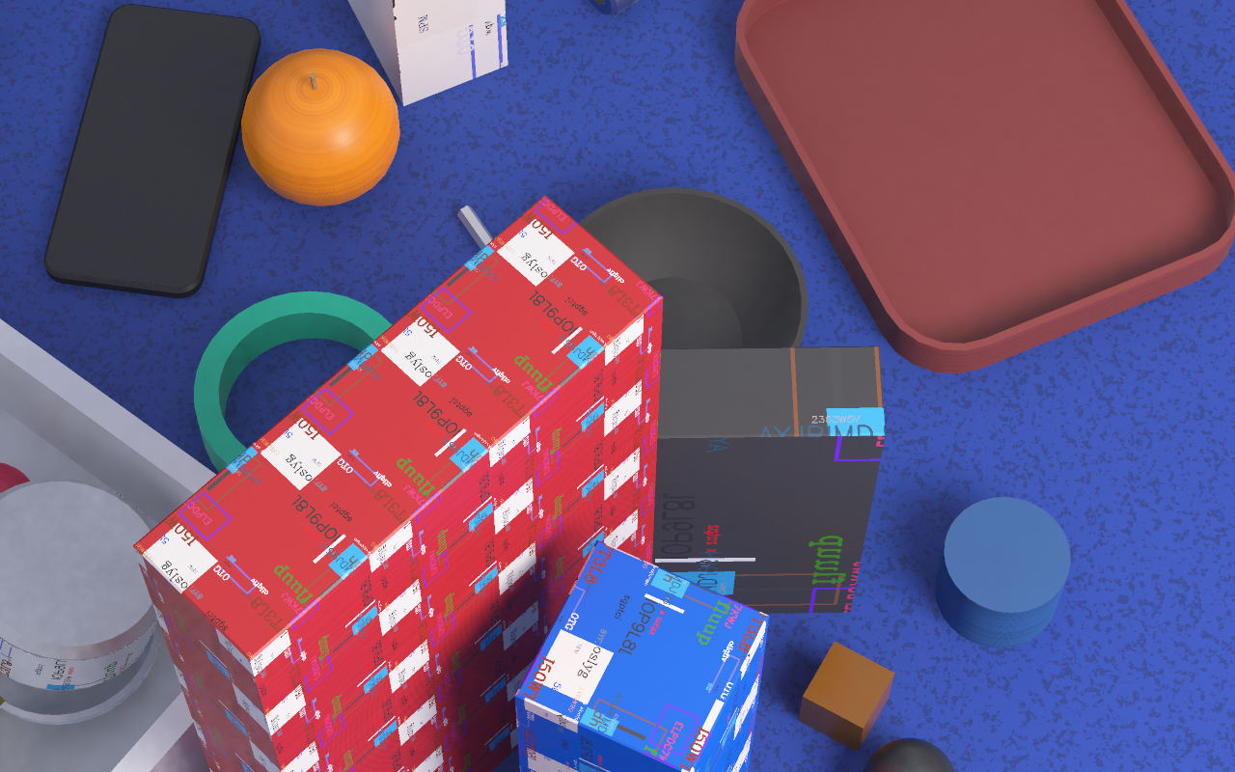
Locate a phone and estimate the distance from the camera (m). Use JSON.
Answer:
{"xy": [153, 151], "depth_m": 1.356}

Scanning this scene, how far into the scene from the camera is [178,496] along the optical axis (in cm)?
122.1

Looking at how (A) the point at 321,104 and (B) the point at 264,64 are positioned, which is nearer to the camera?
(A) the point at 321,104

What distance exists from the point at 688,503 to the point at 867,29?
13.19 inches

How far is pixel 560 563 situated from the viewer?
1108 millimetres

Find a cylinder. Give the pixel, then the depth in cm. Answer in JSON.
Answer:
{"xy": [1001, 571], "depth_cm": 122.7}

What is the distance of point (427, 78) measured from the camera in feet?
4.482

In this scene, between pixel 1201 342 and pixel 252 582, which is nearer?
pixel 252 582

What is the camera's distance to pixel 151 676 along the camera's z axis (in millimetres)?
1242

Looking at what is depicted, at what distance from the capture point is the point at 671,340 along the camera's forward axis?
131.7cm

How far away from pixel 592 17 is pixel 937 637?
353mm

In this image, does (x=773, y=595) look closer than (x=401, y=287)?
Yes

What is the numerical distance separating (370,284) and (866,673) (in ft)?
0.974

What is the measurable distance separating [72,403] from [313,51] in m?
0.209

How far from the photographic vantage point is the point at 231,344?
4.237 ft

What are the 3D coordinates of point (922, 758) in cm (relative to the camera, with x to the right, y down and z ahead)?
(12.5, 15.2, 118.9)

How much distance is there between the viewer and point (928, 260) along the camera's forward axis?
4.389 ft

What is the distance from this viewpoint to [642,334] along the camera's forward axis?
100.8 cm

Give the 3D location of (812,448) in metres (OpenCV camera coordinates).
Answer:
(0.075, 0.024, 1.115)
